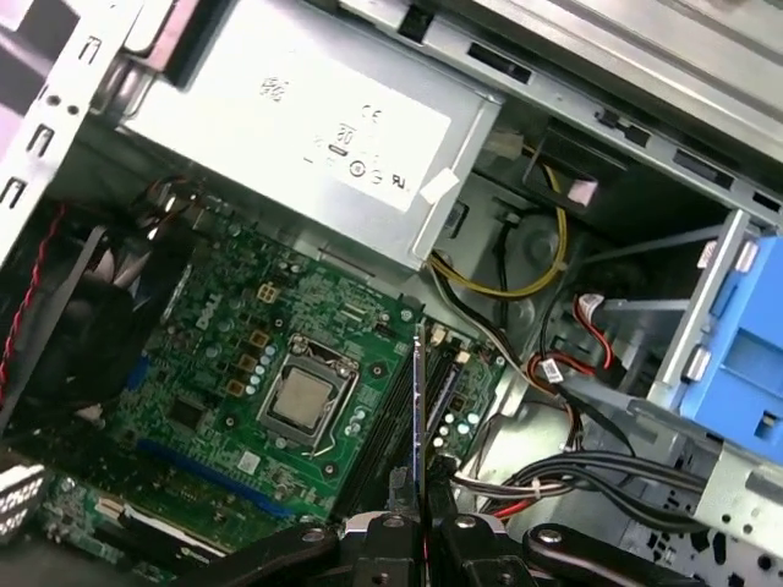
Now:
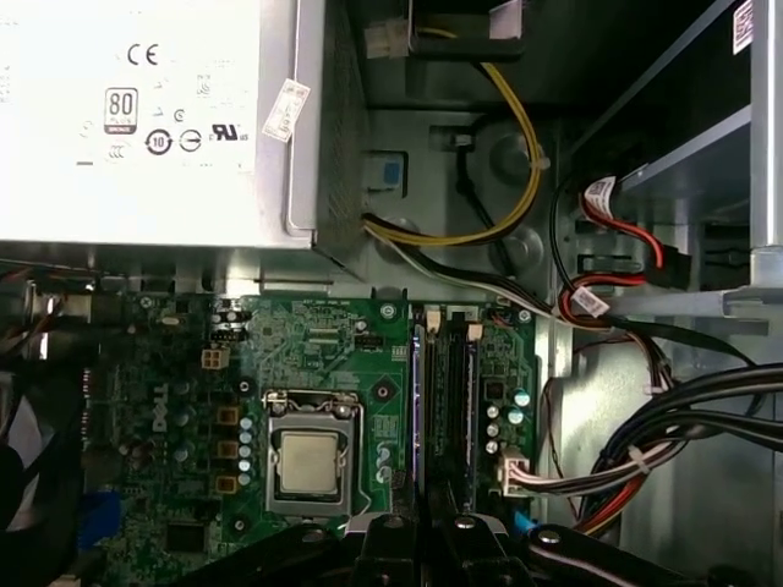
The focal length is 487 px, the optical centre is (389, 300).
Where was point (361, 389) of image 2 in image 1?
[362, 362]
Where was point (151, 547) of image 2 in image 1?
[156, 409]
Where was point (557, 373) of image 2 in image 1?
[504, 411]
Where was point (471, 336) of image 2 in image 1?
[459, 359]
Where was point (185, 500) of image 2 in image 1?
[196, 387]
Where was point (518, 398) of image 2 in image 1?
[470, 416]
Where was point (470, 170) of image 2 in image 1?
[507, 241]
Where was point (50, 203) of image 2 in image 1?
[276, 174]
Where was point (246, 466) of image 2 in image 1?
[256, 381]
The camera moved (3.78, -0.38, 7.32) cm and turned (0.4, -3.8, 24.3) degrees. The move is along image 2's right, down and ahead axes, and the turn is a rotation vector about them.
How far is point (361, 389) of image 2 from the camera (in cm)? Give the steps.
In image 1: (362, 362)
Lens distortion: small
Without the rotation = (362, 362) rotated by (-0.4, 3.8, -24.3) degrees = (422, 364)
Shift in x = 422 − 361 = 61 px
Pixels from centre = 422 − 389 = 33 px
Depth = (focal length × move right − pixels from centre × move ahead) / shift = (487 × 3.78 − 33 × 7.32) / 61 = (1840.86 − 241.56) / 61 = 1599.3 / 61 = 26.2 cm
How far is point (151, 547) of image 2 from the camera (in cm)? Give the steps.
In image 1: (156, 409)
Lens distortion: small
Without the rotation = (156, 409) rotated by (-0.4, 3.8, -24.3) degrees = (257, 487)
Shift in x = 257 − 151 = 106 px
Pixels from centre = 257 − 389 = -132 px
Depth = (focal length × move right − pixels from centre × move ahead) / shift = (487 × 3.78 − (-132) × 7.32) / 106 = (1840.86 − (-966.24)) / 106 = 2807.1 / 106 = 26.5 cm
